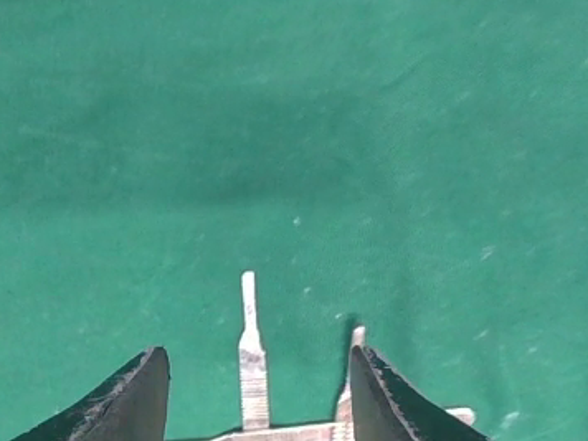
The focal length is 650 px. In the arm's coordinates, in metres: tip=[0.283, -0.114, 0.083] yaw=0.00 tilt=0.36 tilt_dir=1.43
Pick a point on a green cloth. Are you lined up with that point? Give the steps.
Green cloth: pixel (78, 85)
Where the gripper would land: (257, 225)
Offset right in the image ≈ -0.050 m
Offset up in the image ≈ 0.047 m
Image right, in the arm's axes = (cos(yaw), sin(yaw)) = (cos(0.00), sin(0.00)) = (1.000, 0.000)
Image up, in the arm's axes = (-sin(yaw), cos(yaw)) = (0.000, 1.000)
Move = offset right · image right + offset up · image up = -0.050 · (1.000, 0.000) + 0.047 · (0.000, 1.000) = (-0.050, 0.047) m
New position = tip + move = (0.283, -0.114) + (-0.050, 0.047) = (0.233, -0.067) m
Length of the move = √((-0.050)² + 0.047²) = 0.069 m
Lined up (within 0.02 m)? 0.069 ≥ 0.02, so no
